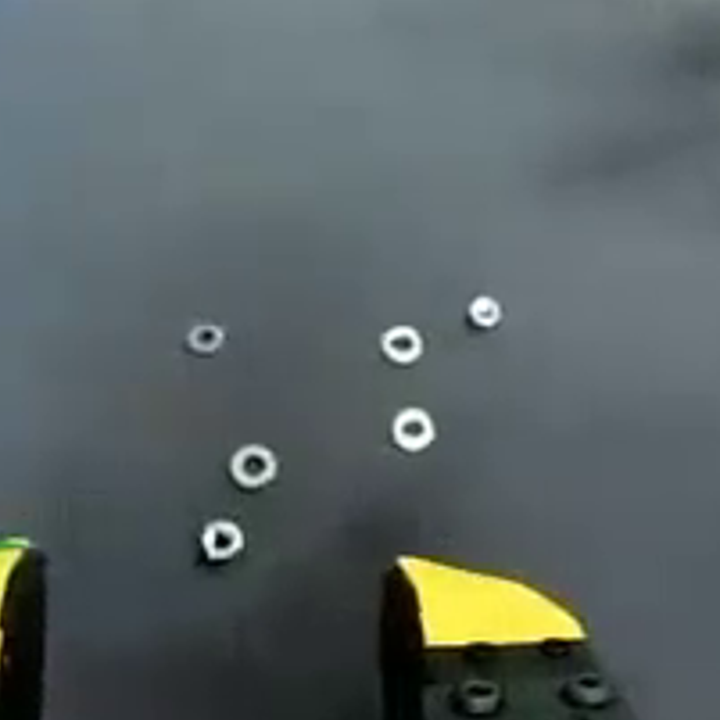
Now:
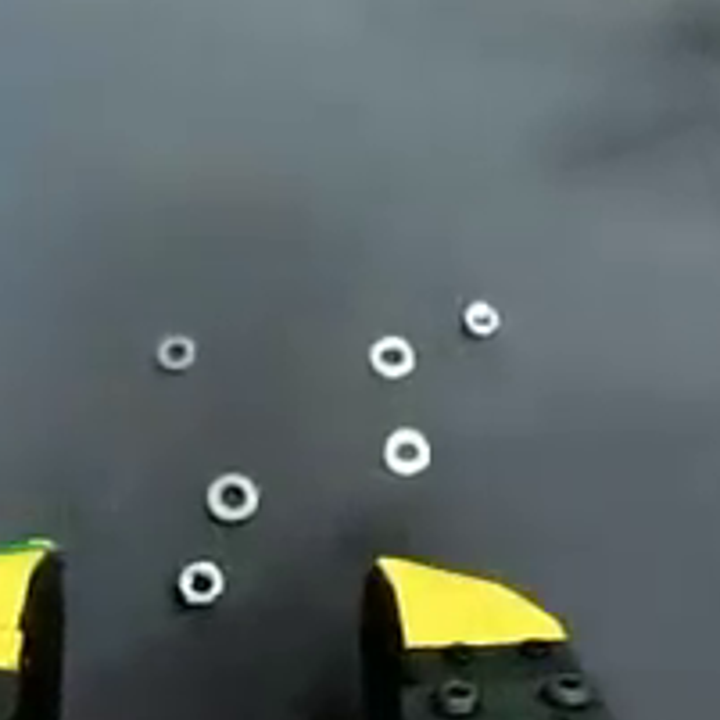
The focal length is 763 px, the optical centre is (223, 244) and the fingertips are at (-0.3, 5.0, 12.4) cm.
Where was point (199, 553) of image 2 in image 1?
[221, 512]
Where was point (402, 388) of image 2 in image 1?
[411, 372]
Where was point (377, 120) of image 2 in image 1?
[395, 132]
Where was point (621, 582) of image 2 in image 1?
[621, 566]
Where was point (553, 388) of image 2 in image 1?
[555, 380]
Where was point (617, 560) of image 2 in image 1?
[613, 540]
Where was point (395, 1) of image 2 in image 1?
[415, 20]
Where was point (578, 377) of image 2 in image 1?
[579, 370]
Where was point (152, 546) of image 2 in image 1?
[178, 509]
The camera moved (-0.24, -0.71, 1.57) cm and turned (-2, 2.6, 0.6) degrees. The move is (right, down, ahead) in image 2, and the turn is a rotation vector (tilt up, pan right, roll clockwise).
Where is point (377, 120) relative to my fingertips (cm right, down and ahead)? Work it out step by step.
In image 1: (395, 132)
Lens distortion: small
With the camera's turn undone = (395, 132) rotated by (2, -2.6, -0.6) degrees = (359, 104)
Parallax in x = 359 − 377 = -18 px
Pixels from centre = 359 − 223 = 136 px
Depth = (focal length × move right − pixels from centre × move ahead) ÷ parallax = (763 × (-0.24) − 136 × 1.57) ÷ (-18) = (-183.12 − 213.52) ÷ (-18) = -396.64 ÷ (-18) = 22.0 cm
Right of the camera ≈ 4.6 cm
Down from the camera ≈ -3.7 cm
Offset = (right, down, depth) − fingertips = (4.6, -3.7, 22.0) − (-0.3, 5.0, 12.4) = (4.9, -8.7, 9.6) cm
If I closed now, would that point be between the fingertips? no
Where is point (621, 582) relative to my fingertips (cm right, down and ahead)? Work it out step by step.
In image 1: (621, 566)
Lens distortion: too large to triangulate
Depth ≈ 13.0 cm
Right of the camera ≈ 8.2 cm
Down from the camera ≈ 6.9 cm
Offset = (right, down, depth) − fingertips = (8.2, 6.9, 13.0) − (-0.3, 5.0, 12.4) = (8.5, 1.9, 0.6) cm
If I closed now, would that point be between the fingertips? no
